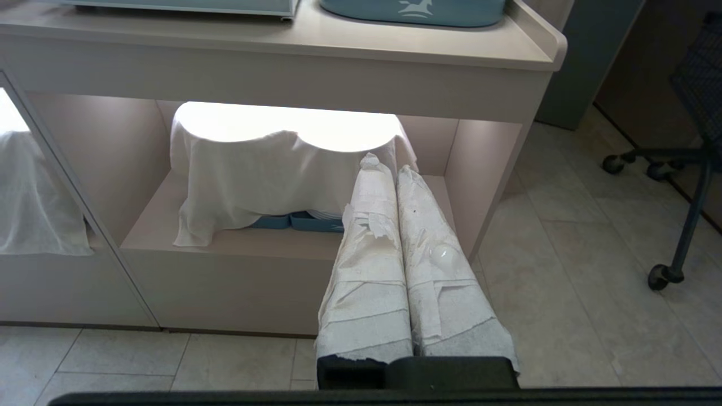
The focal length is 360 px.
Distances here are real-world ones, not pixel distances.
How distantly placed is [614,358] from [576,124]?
145.2cm

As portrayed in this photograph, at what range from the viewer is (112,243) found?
84.9 cm

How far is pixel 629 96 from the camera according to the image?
2106mm

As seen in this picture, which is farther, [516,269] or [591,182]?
[591,182]

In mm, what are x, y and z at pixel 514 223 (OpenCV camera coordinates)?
(647, 82, 1556)

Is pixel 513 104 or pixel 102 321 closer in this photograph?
pixel 513 104

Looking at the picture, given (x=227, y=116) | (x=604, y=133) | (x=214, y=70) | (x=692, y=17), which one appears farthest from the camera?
(x=604, y=133)

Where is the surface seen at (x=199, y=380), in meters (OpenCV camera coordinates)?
(-0.466, 0.509, 1.044)

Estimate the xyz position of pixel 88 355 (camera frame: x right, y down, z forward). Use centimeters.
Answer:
(-80.7, 44.8, 107.1)

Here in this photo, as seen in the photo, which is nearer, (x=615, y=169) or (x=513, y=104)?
(x=513, y=104)

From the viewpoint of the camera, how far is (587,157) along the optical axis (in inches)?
75.76

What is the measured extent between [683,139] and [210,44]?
2.22 m

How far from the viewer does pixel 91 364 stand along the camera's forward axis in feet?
3.46

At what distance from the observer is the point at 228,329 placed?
1103 millimetres

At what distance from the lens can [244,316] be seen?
41.56 inches

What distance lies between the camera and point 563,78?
198.4cm

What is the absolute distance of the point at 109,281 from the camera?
94.7cm

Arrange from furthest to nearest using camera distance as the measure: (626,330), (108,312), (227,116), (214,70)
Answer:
(626,330)
(108,312)
(227,116)
(214,70)

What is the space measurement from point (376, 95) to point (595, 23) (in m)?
1.80

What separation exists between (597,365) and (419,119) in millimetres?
965

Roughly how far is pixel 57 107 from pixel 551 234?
163.1cm

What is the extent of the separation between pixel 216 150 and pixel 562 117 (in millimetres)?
2064

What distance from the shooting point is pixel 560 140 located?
2015 millimetres
